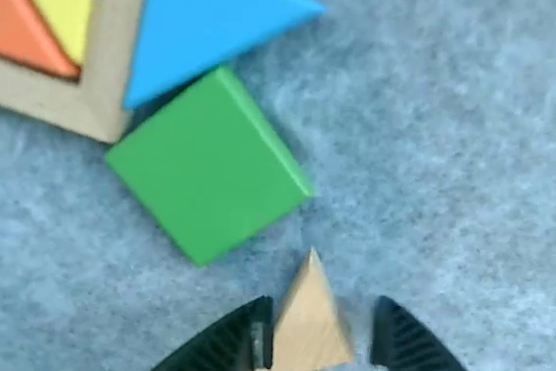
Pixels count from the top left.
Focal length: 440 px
Query: Is the pixel column number of the red triangle located at column 11, row 30 lower than that of the image's centre column?
Result: Yes.
Query: If this photo were flipped left-to-right, would the green square be to the right or left of the red triangle located at column 11, row 30?
Result: Left.
Query: Which side of the small tan triangle located at column 313, row 340, right or left from the camera's view, is farther from the green square for a hand to reach in?
Result: Right.
